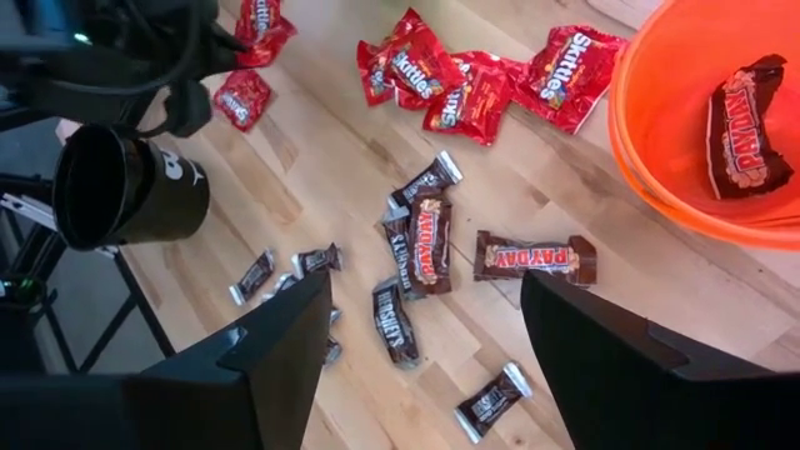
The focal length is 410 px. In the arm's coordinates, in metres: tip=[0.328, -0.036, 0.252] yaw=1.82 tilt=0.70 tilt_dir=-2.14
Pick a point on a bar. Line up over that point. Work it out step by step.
Bar: pixel (740, 126)
Going straight down, the gripper lands at: (568, 279)
Offset right in the image ≈ 0.114 m
Offset up in the image ≈ 0.099 m
Image right, in the arm's axes = (cos(yaw), sin(yaw)) = (cos(1.82), sin(1.82)) = (-0.247, 0.969)
Image up, in the arm's axes = (-sin(yaw), cos(yaw)) = (-0.969, -0.247)
Move = offset right × image right + offset up × image up = 0.114 × (-0.247, 0.969) + 0.099 × (-0.969, -0.247) = (-0.124, 0.086) m
Target = tip + move = (0.328, -0.036) + (-0.124, 0.086) = (0.204, 0.050) m
Length of the move = √((-0.124)² + 0.086²) = 0.151 m
Lined up before the move (within 0.02 m)? 0.151 ≥ 0.02, so no
